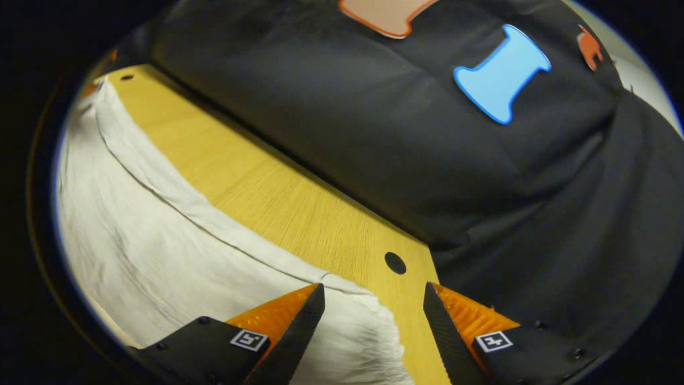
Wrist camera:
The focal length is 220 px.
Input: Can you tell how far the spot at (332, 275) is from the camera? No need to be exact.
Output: 10 in
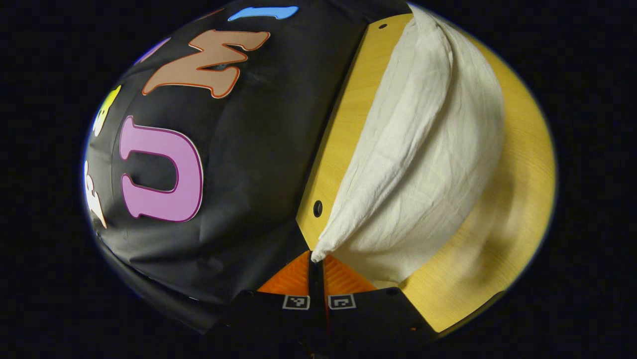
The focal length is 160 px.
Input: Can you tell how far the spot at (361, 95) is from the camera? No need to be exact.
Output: 15 in
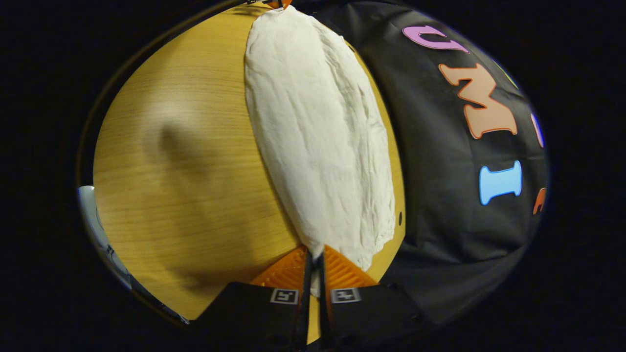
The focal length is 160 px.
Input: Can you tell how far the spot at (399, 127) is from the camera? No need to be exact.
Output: 21 in
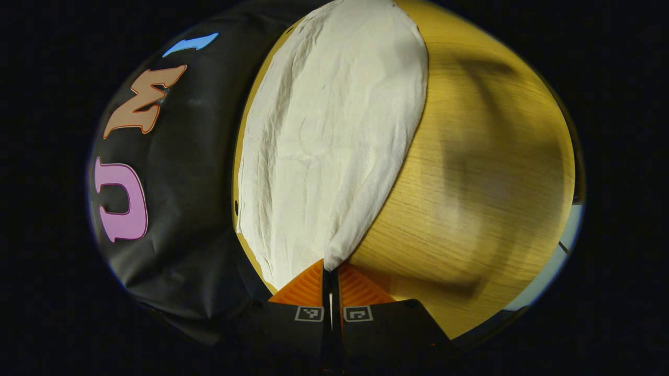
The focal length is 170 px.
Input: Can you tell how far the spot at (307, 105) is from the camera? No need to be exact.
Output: 7 in
